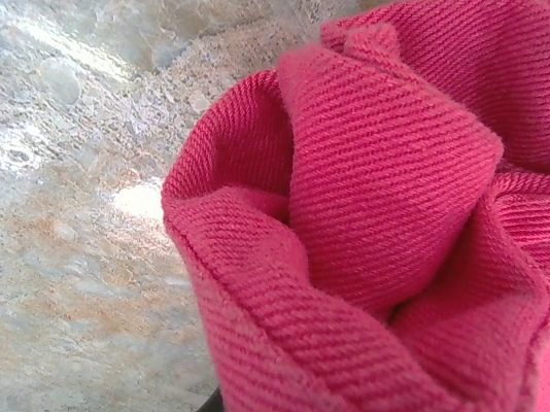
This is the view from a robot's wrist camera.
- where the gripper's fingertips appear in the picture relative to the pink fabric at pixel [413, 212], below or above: Below.
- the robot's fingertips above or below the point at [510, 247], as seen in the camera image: Below.
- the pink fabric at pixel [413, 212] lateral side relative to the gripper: Right.
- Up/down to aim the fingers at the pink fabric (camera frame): Up.
